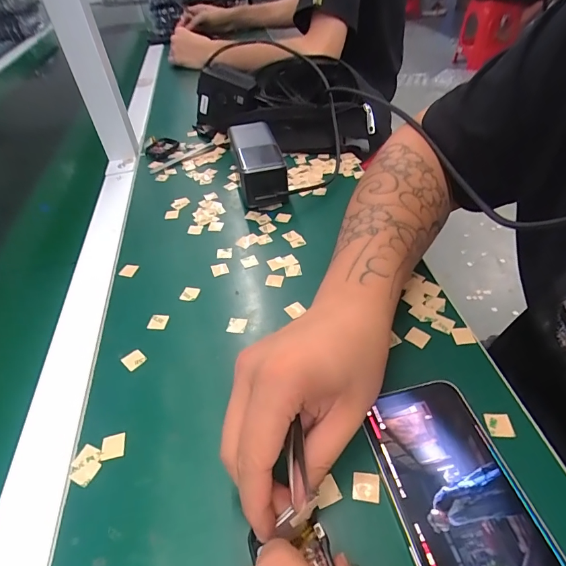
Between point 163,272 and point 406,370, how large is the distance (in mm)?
243

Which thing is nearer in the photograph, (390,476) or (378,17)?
(390,476)

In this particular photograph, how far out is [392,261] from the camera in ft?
0.89

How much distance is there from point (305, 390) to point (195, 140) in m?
0.54

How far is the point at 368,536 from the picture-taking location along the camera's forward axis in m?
0.21

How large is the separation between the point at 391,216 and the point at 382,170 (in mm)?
60

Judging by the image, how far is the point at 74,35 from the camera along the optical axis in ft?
1.60

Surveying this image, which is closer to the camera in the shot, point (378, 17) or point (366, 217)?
point (366, 217)

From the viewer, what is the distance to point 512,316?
1281 millimetres

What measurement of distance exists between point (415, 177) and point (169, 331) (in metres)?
0.25

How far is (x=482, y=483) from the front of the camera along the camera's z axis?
0.725 ft

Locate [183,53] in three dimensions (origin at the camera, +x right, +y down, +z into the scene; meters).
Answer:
(-0.238, -0.552, 0.937)

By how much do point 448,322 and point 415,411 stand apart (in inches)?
3.65

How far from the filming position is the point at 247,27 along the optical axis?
1.19 metres

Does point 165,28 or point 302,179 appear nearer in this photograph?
point 302,179

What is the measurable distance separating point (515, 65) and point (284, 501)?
1.073ft

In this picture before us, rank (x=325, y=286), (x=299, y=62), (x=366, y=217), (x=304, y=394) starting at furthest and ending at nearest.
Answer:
(x=299, y=62) > (x=366, y=217) > (x=325, y=286) > (x=304, y=394)

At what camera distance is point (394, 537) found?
0.21 metres

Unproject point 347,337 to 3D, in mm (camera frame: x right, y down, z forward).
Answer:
(35, 30, 215)

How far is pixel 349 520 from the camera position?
0.22 metres

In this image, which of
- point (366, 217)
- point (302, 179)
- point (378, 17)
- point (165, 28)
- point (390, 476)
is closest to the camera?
point (390, 476)

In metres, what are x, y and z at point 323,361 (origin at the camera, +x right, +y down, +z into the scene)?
(0.021, 0.040, 0.198)

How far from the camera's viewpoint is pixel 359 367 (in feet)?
0.69
